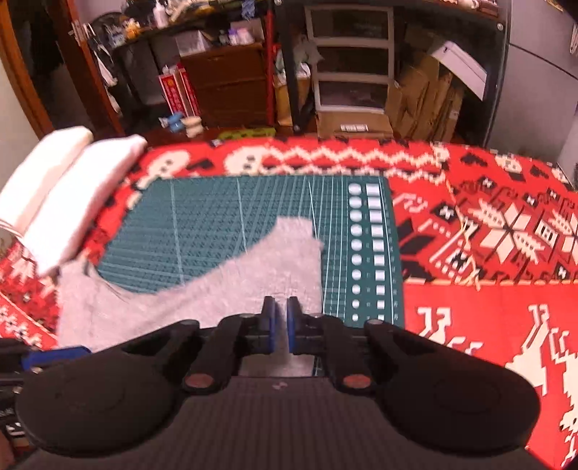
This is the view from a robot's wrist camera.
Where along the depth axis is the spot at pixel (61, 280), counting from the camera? 21.9 centimeters
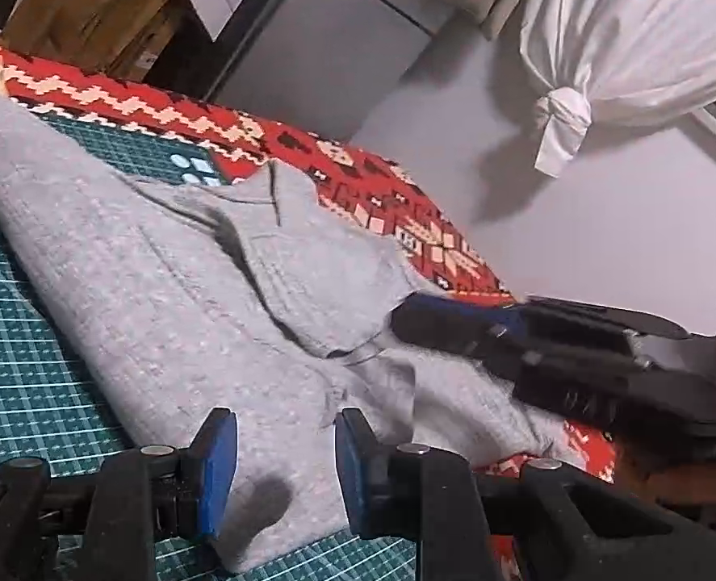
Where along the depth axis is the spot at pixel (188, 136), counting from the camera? 42.8 centimeters
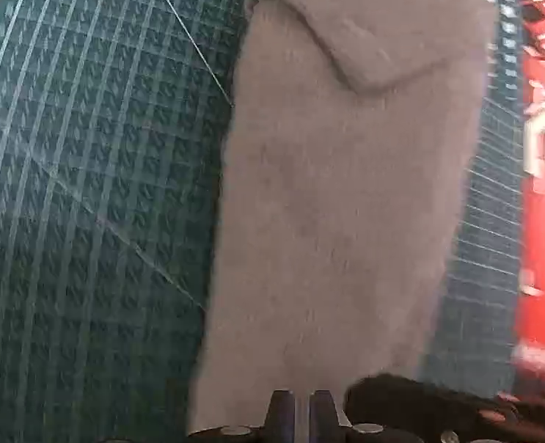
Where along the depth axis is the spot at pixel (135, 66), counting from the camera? 20.4 centimeters
